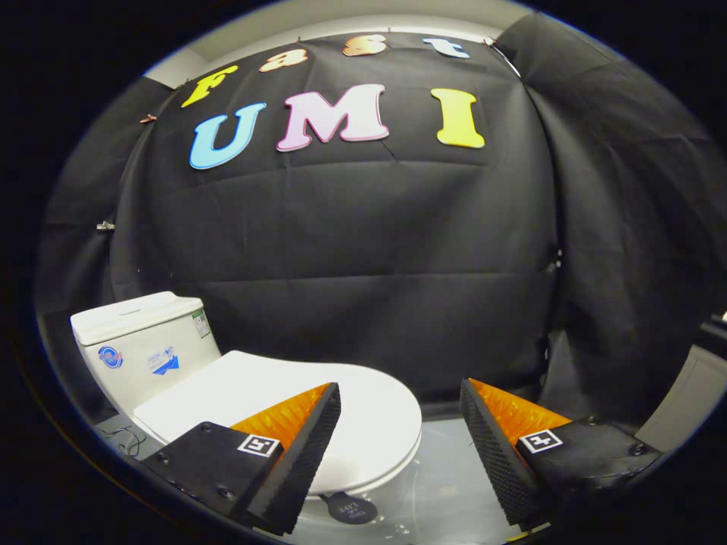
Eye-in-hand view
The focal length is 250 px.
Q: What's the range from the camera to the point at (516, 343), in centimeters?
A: 71.0 cm
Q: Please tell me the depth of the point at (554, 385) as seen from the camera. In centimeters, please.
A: 60.6 cm
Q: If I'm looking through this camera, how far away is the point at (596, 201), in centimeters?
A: 44.9 cm
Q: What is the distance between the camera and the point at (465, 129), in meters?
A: 0.639 m
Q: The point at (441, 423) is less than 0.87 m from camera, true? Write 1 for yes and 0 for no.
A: 1
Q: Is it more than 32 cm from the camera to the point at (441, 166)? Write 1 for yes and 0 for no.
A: 1
